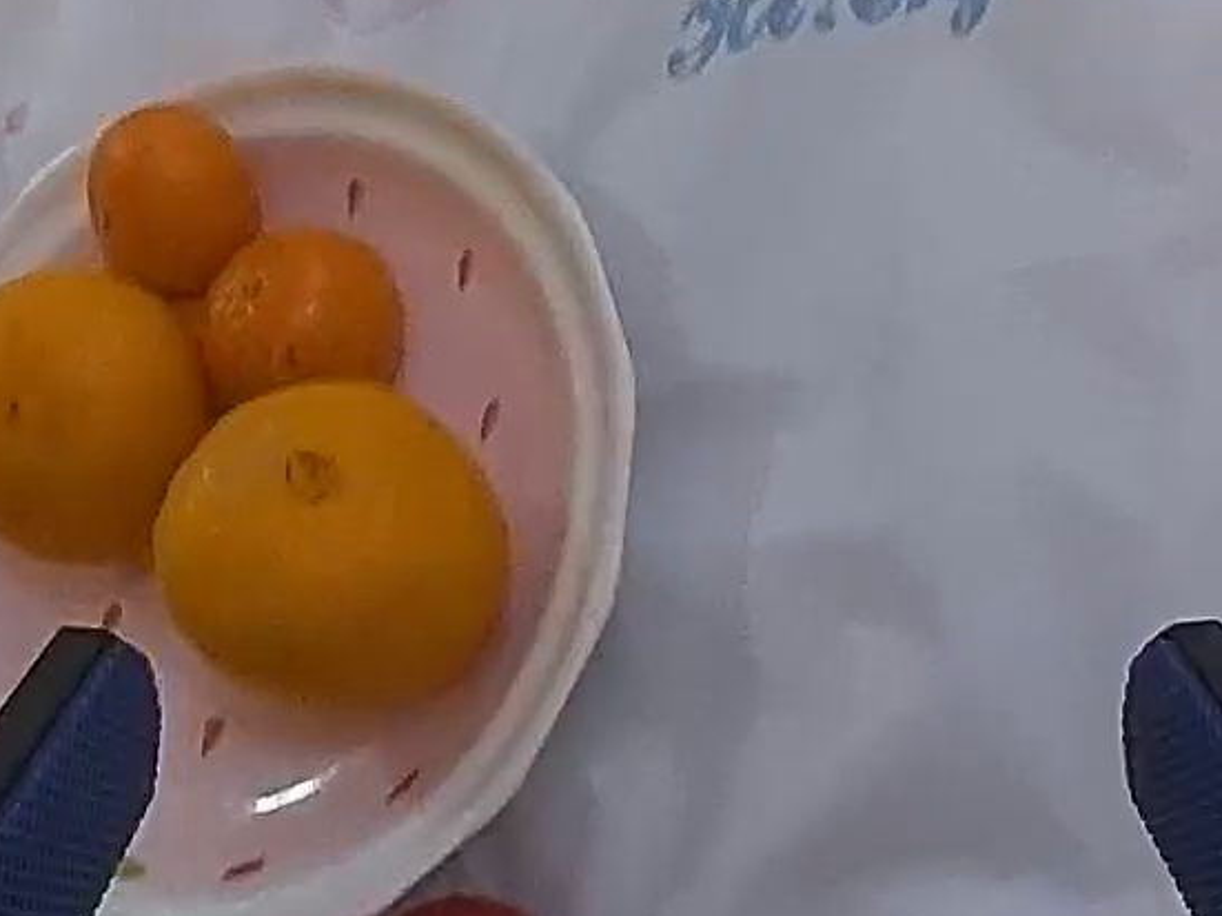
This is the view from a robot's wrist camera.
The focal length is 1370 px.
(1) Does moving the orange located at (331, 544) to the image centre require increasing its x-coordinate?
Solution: Yes
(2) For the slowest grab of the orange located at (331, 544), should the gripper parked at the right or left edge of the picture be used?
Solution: Right
